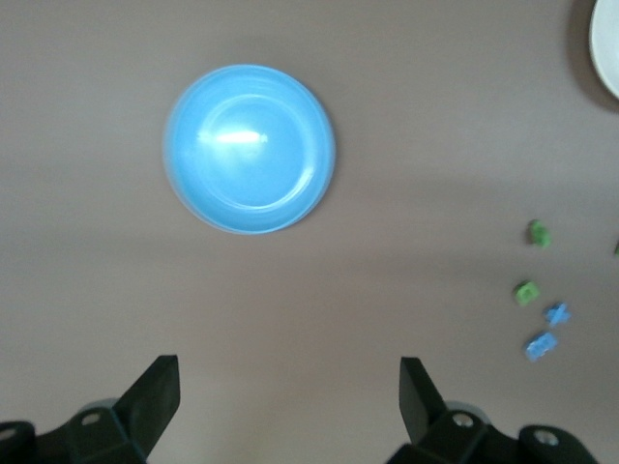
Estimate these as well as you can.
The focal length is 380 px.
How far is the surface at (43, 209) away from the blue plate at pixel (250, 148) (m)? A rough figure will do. ~0.29 m
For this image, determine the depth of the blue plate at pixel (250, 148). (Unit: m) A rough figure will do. Depth: 0.46 m.
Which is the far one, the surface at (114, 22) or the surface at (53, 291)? The surface at (53, 291) is further away.
